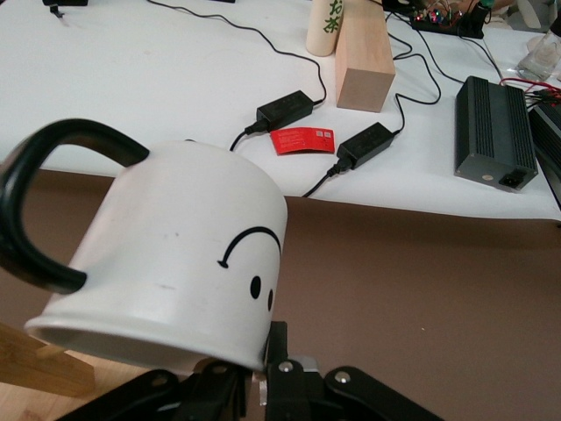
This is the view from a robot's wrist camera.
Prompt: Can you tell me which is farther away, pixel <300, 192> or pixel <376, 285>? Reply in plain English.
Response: Pixel <300, 192>, it's more distant.

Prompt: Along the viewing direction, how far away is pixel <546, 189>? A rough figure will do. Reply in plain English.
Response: 63 centimetres.

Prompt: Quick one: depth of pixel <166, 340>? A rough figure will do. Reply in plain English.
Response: I'd estimate 10 centimetres.

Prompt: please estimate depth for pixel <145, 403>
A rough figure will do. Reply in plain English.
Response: Pixel <145, 403> sits about 10 centimetres away.

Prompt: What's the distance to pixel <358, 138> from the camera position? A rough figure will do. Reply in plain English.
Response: 61 centimetres, roughly.

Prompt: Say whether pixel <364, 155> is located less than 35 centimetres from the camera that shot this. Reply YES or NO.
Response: NO

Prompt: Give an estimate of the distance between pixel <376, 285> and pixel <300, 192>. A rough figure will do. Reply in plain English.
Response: Around 19 centimetres.

